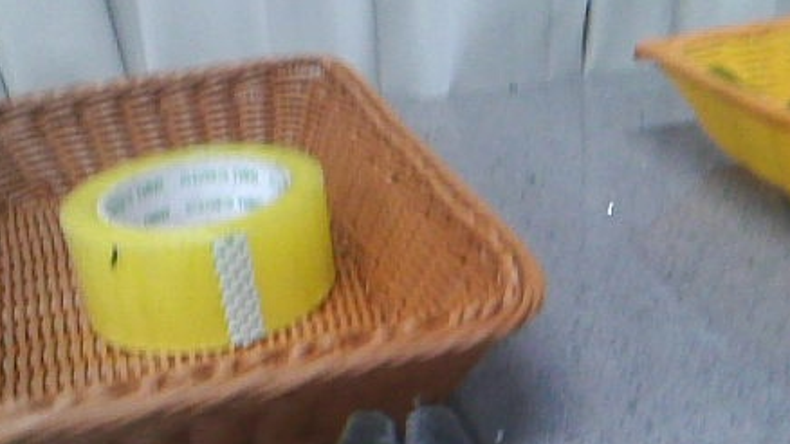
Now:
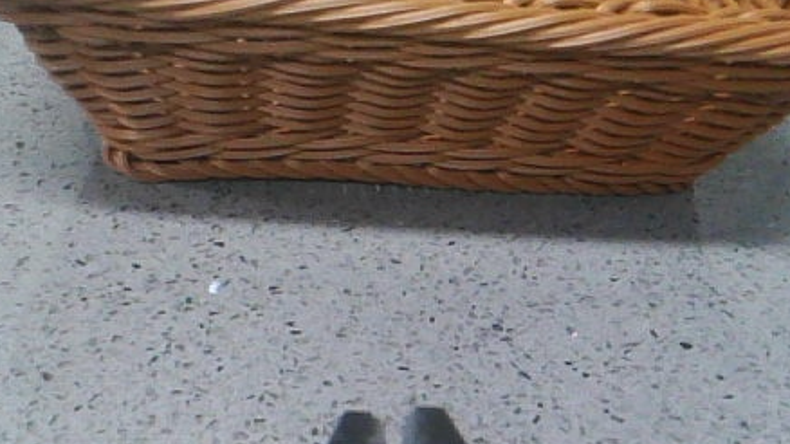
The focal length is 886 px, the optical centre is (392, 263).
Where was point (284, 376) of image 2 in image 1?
out of view
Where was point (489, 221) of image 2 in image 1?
out of view
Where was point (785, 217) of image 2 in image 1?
[508, 426]
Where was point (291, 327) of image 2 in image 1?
out of view
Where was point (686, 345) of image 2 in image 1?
out of view
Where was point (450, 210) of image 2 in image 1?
out of view
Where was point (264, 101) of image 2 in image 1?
out of view
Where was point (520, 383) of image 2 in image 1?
out of view
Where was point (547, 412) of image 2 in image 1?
out of view
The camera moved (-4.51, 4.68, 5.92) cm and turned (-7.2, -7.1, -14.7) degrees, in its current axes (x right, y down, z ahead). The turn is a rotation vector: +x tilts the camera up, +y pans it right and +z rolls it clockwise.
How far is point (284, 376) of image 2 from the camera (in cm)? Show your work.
Same point in image 1: out of view, so can't triangulate
Depth ≈ 19.1 cm
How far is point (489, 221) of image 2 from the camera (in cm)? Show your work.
Same point in image 1: out of view, so can't triangulate
Depth ≈ 24.9 cm
